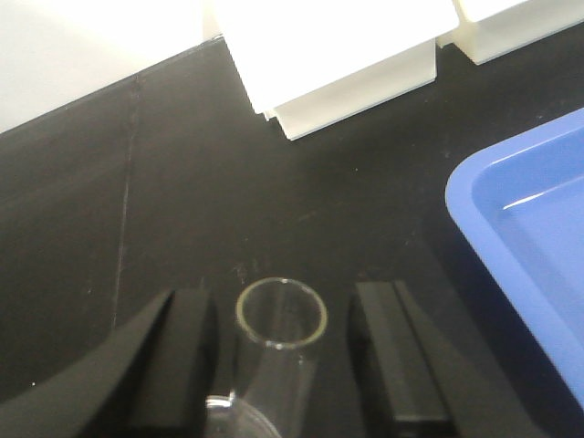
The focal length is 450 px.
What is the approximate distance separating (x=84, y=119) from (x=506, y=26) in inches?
18.52

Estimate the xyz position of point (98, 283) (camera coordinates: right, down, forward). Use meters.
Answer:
(-0.144, 0.064, 0.353)

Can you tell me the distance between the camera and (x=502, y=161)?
0.250 meters

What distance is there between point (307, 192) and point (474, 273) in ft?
0.427

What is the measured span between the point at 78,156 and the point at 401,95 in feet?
1.153

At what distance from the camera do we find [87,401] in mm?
68

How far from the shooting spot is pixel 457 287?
0.244 meters

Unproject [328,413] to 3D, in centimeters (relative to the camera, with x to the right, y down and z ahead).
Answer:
(2.3, 10.6, 22.5)

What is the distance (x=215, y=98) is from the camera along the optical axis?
18.86 inches

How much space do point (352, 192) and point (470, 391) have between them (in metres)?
0.245

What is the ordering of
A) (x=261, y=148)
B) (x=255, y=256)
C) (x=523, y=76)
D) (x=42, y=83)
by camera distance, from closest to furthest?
1. (x=255, y=256)
2. (x=523, y=76)
3. (x=261, y=148)
4. (x=42, y=83)

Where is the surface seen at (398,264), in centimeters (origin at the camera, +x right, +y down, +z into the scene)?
(6.9, 3.7, 26.6)

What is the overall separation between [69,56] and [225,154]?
0.966 feet

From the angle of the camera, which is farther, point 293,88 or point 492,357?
point 293,88

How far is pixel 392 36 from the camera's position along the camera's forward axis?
1.018 ft

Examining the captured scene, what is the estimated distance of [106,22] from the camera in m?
0.538

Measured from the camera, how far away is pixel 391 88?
35.7cm

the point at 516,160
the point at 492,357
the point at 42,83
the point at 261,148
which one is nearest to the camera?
the point at 492,357

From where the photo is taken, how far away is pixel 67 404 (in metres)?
0.067

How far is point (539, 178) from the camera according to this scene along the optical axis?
0.257m

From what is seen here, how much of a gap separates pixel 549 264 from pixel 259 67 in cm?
22.5

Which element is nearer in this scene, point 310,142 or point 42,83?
point 310,142

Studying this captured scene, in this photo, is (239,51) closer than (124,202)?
Yes
